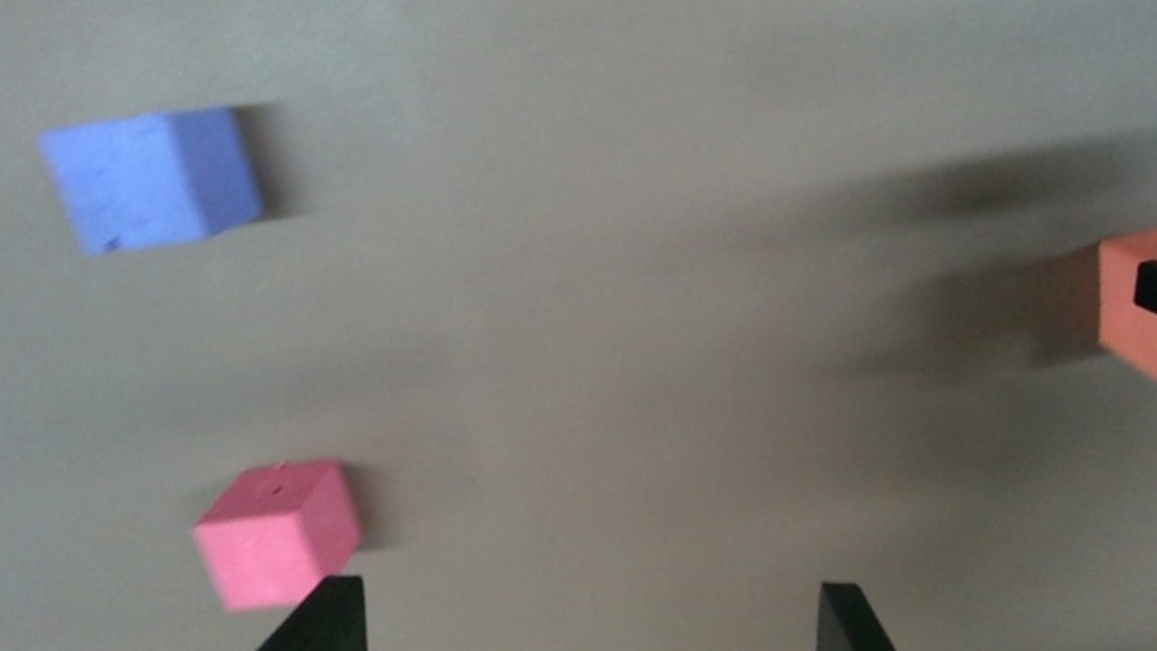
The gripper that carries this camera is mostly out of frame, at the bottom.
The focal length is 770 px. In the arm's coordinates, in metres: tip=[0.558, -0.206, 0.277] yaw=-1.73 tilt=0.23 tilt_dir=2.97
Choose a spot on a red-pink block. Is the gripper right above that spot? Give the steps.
Red-pink block: pixel (280, 532)
Going straight down, the gripper lands at: (622, 286)
Gap right in the image ≈ -0.192 m
Gap up in the image ≈ -0.123 m
Image right, in the arm's axes = (cos(yaw), sin(yaw)) = (cos(-1.73), sin(-1.73)) = (-0.159, -0.987)
Image up, in the arm's axes = (-sin(yaw), cos(yaw)) = (0.987, -0.159)
Move = gap right × image right + gap up × image up = -0.192 × (-0.159, -0.987) + (-0.123) × (0.987, -0.159) = (-0.091, 0.209) m
Target = tip + move = (0.558, -0.206) + (-0.091, 0.209) = (0.467, 0.003) m
Length of the move = √((-0.091)² + 0.209²) = 0.228 m
Lined up (within 0.02 m)? 0.228 ≥ 0.02, so no
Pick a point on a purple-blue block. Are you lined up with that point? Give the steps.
Purple-blue block: pixel (143, 181)
Going straight down, the gripper lands at: (622, 286)
Gap right in the image ≈ -0.220 m
Gap up in the image ≈ 0.072 m
Image right, in the arm's axes = (cos(yaw), sin(yaw)) = (cos(-1.73), sin(-1.73)) = (-0.159, -0.987)
Image up, in the arm's axes = (-sin(yaw), cos(yaw)) = (0.987, -0.159)
Move = gap right × image right + gap up × image up = -0.220 × (-0.159, -0.987) + 0.072 × (0.987, -0.159) = (0.106, 0.206) m
Target = tip + move = (0.558, -0.206) + (0.106, 0.206) = (0.664, 0.000) m
Length of the move = √(0.106² + 0.206²) = 0.232 m
Lined up (within 0.02 m)? 0.232 ≥ 0.02, so no
